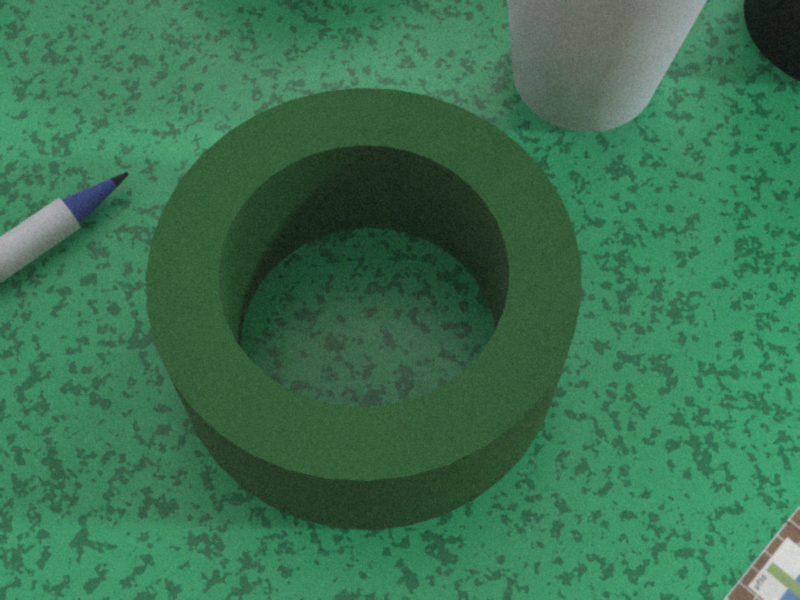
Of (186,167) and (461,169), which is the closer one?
(461,169)

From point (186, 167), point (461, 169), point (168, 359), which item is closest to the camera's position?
point (168, 359)

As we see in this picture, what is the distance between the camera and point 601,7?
0.323 m

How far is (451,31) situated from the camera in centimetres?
40.9

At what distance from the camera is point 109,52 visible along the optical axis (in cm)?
40.6

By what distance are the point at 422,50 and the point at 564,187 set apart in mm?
69

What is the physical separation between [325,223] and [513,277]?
7.6cm

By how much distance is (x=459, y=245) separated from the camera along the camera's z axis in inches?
14.33

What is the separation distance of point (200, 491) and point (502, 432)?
3.72 inches

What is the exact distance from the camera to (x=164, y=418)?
352 millimetres

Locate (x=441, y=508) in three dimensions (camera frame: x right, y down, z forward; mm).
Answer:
(11, 57, 333)

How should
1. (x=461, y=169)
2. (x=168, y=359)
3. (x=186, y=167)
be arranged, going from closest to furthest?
(x=168, y=359) → (x=461, y=169) → (x=186, y=167)

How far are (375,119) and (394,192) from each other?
0.027m

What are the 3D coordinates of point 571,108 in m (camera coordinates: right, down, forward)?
(0.053, -0.060, 0.379)

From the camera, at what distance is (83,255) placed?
375 mm

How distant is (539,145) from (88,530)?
0.593 feet

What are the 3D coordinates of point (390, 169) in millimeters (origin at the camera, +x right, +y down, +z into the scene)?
(-3, -37, 345)

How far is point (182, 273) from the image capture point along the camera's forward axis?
31.8 centimetres

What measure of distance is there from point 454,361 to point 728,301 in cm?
8.5

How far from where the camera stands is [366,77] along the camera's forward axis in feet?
1.318

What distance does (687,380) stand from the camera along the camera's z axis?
1.171 ft

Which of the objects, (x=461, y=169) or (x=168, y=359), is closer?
(x=168, y=359)

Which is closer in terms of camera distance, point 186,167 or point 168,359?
point 168,359
